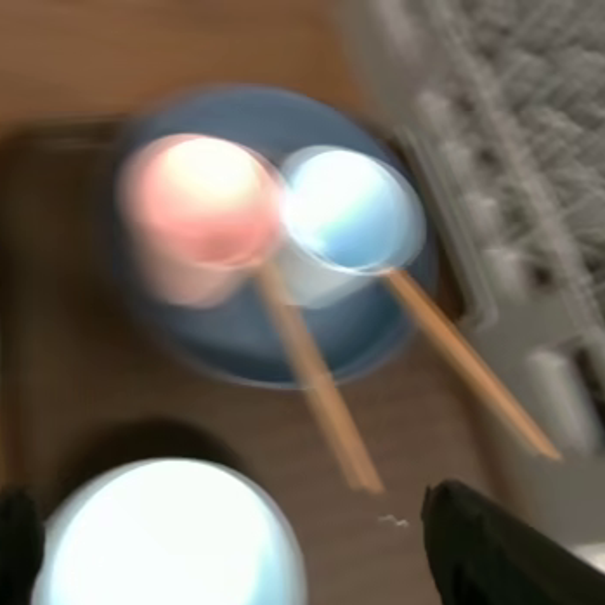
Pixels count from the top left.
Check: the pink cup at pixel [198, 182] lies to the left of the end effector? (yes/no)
yes
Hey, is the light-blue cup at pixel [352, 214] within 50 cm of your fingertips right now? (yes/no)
yes
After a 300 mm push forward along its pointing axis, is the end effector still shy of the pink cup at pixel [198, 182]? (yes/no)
no
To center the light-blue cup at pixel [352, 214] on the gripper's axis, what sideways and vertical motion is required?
right by 7.4 cm, then down by 2.3 cm
